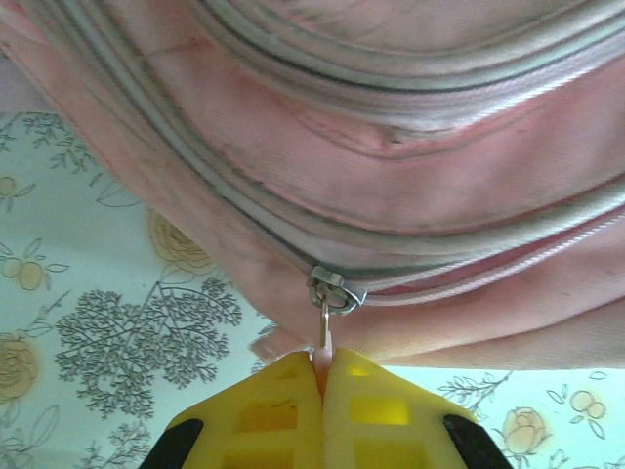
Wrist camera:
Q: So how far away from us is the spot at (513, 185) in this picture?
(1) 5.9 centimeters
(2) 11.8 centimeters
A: (2) 11.8 centimeters
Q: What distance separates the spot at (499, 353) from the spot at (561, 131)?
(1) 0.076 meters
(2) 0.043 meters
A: (1) 0.076 meters
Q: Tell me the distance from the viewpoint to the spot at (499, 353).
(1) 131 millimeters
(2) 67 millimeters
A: (1) 131 millimeters
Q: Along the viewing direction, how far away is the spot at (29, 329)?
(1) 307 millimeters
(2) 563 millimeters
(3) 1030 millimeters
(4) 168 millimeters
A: (4) 168 millimeters
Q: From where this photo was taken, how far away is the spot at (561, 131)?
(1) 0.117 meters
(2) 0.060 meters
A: (1) 0.117 meters
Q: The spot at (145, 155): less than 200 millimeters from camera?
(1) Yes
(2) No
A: (1) Yes
